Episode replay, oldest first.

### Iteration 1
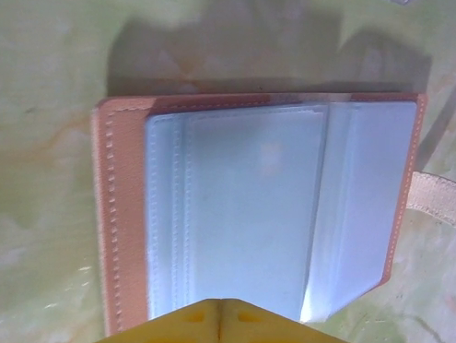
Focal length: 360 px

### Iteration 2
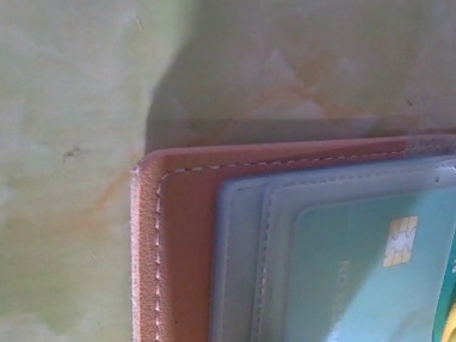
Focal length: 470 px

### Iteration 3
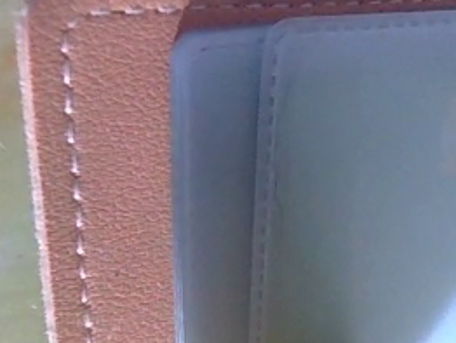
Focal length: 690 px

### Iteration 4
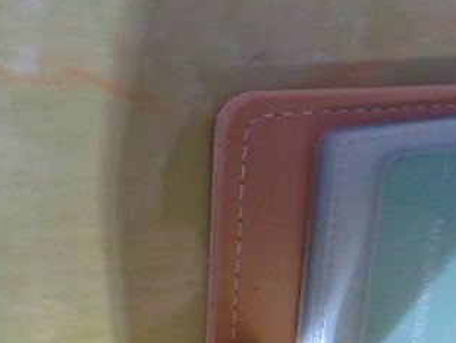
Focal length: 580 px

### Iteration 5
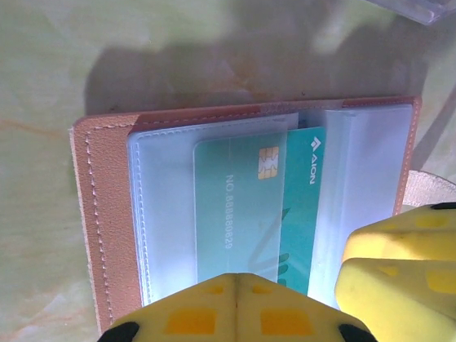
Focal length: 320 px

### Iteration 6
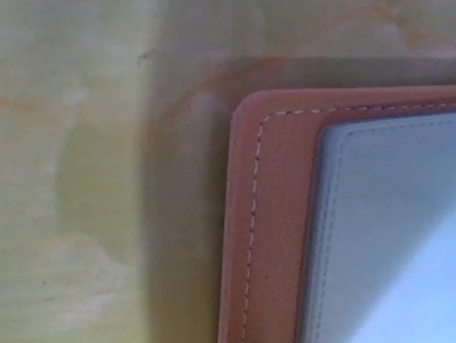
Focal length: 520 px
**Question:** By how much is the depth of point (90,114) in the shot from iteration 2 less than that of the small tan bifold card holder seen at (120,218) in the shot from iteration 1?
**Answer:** 2.7 cm

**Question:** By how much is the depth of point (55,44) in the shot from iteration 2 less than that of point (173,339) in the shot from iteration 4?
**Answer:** 2.2 cm

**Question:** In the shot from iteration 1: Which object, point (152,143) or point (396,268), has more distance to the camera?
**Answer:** point (396,268)

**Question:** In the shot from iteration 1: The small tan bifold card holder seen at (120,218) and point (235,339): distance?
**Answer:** approximately 4.6 cm

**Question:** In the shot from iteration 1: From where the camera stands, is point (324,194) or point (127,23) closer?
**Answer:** point (127,23)

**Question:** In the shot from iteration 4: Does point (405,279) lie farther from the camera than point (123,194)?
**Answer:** yes

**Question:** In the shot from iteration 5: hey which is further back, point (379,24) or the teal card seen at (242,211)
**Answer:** point (379,24)

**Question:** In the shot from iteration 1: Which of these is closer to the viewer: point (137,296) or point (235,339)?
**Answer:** point (235,339)

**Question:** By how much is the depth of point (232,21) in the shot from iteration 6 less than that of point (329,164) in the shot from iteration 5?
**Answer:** 5.1 cm

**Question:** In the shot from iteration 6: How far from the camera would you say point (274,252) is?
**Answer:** approximately 8.3 cm

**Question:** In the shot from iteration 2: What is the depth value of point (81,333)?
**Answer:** approximately 7.8 cm

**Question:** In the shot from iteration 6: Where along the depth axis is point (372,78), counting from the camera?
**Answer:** approximately 8.9 cm

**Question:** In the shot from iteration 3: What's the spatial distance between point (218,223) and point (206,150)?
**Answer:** approximately 0.9 cm

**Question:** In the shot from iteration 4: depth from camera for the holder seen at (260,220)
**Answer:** approximately 8.4 cm

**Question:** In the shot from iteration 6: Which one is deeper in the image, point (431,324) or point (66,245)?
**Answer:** point (431,324)

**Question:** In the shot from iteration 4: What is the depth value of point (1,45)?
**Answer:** approximately 6.5 cm

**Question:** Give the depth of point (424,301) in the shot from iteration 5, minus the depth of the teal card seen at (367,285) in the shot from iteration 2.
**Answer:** -2.2 cm

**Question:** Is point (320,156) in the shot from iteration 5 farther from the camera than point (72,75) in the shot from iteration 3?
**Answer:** yes

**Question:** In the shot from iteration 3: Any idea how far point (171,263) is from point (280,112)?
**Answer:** approximately 2.1 cm

